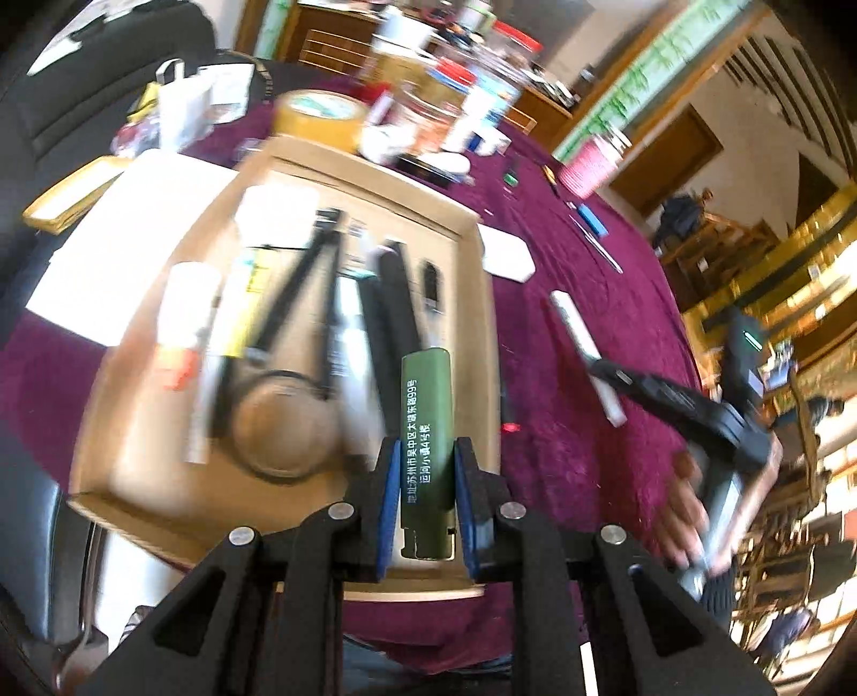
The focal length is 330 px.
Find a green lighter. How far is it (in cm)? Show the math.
Pixel: (427, 423)
Endpoints: (404, 454), (451, 454)
Apparent size = 451 − 404 = 47 px
Real size ≈ 1.7 cm
Depth = focal length × real size ÷ apparent size = 330 × 1.7 ÷ 47 = 11.9 cm
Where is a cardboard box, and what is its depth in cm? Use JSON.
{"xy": [474, 343], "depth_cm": 22.9}
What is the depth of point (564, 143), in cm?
106.5
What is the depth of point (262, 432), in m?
0.151
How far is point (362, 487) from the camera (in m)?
0.091
